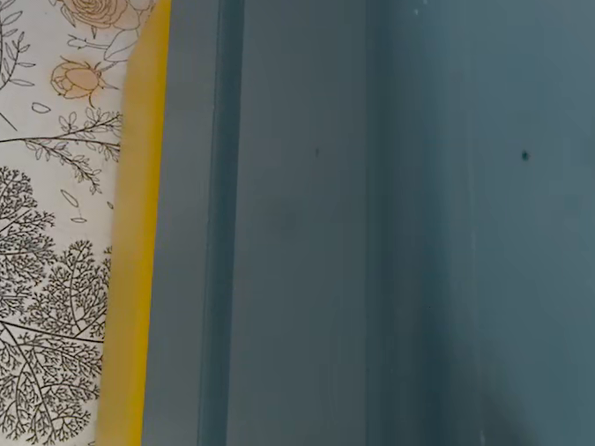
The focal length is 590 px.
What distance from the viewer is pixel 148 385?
0.647ft

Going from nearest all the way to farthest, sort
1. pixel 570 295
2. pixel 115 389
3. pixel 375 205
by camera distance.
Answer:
1. pixel 375 205
2. pixel 570 295
3. pixel 115 389

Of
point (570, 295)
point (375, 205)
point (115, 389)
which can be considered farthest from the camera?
point (115, 389)

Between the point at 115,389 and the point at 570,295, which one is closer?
the point at 570,295

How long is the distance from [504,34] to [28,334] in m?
0.226

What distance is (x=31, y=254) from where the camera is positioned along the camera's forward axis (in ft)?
0.894

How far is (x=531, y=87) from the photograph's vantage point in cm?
11.8

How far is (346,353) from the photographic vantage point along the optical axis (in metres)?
0.091

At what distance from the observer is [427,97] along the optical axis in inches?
3.57

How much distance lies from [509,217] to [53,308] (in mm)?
218

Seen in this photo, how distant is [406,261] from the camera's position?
0.085 metres

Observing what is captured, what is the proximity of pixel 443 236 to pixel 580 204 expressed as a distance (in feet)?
0.170

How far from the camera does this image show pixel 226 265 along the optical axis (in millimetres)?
155

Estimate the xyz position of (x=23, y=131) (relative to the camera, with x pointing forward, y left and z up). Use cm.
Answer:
(27.9, 11.3, 3.7)

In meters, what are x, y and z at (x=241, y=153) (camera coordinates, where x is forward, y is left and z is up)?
(0.146, 0.012, 0.015)

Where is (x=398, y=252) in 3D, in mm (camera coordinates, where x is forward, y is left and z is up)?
(86, -15, -4)

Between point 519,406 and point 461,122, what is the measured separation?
0.050 metres

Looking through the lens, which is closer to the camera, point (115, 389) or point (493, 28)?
point (493, 28)

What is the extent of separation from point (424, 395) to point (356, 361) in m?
0.012

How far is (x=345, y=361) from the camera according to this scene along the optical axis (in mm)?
91

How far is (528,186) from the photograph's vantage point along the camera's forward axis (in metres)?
0.113
